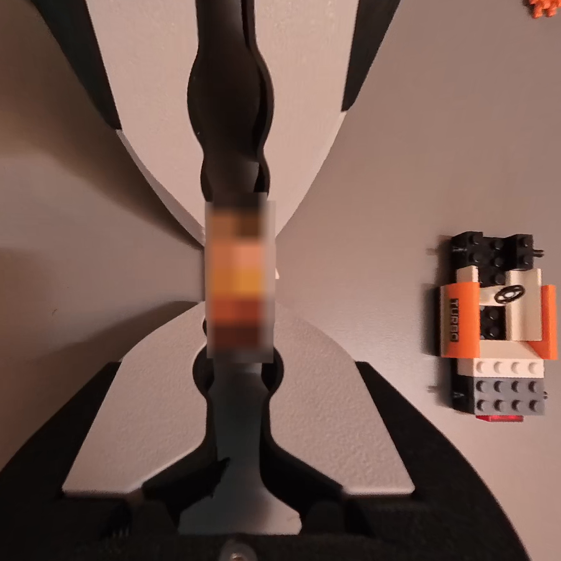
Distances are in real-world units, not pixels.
The distance of the spot at pixel 133,498 from the spot at pixel 344,195 is about 0.150m.
From the look of it, the spot at pixel 133,498 is 0.054m from the camera.
In camera coordinates, the spot at pixel 344,195 has a depth of 0.170m.
Depth comparison of the spot at pixel 0,34 and the spot at pixel 167,91: the farther is the spot at pixel 0,34.
In this photo, of the spot at pixel 6,124 and the spot at pixel 539,449, the one closer to the camera is the spot at pixel 6,124.
